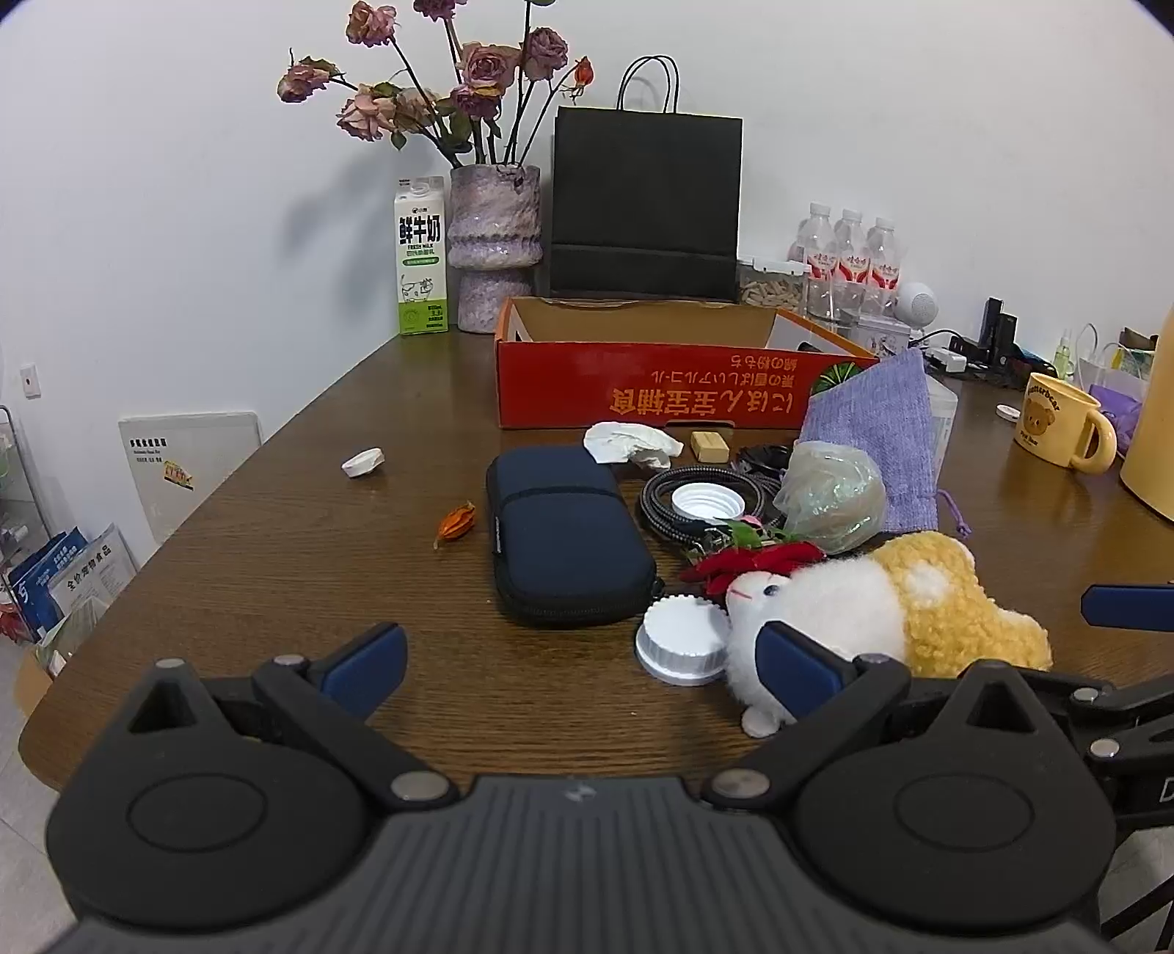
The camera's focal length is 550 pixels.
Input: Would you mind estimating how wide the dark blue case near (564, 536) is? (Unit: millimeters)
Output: Something like 69 millimeters.
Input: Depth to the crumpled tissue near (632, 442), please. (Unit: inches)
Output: Estimated at 13.1 inches.
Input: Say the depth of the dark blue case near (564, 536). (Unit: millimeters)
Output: The camera is 252 millimeters from the dark blue case near (564, 536).
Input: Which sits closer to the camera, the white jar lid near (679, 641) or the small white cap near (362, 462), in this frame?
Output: Pretty sure it's the white jar lid.
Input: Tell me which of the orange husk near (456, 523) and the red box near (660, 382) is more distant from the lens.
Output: The red box lies farther out.
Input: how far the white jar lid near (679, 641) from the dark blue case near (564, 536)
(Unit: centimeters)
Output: Looks like 7.5 centimeters.
